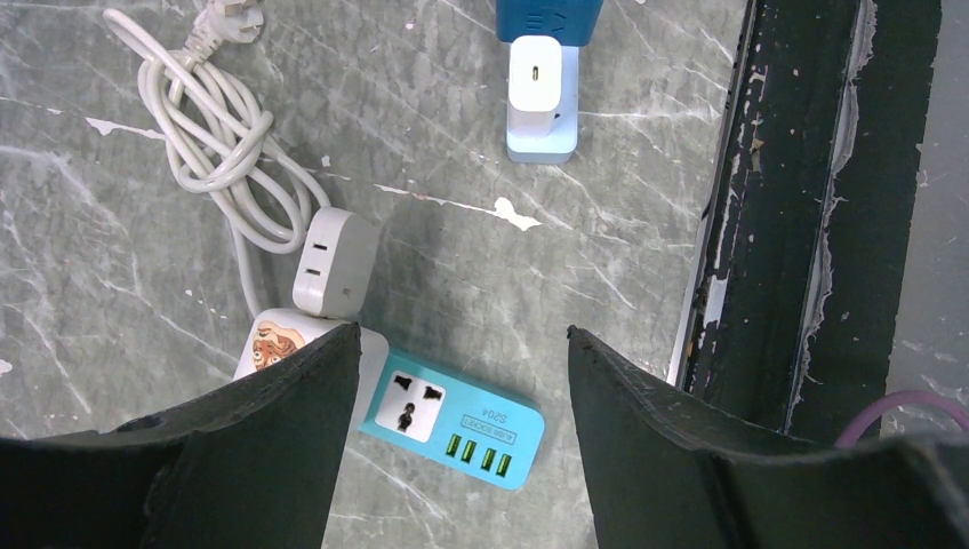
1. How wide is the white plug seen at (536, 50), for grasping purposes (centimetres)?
~2.8 cm
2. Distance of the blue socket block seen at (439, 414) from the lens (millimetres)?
~289 mm
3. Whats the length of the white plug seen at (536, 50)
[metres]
~0.055 m
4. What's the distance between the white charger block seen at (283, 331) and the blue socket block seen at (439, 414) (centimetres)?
~10.4 cm
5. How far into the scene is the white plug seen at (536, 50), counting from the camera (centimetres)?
~26.6 cm
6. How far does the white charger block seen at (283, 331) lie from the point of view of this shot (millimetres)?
~235 mm
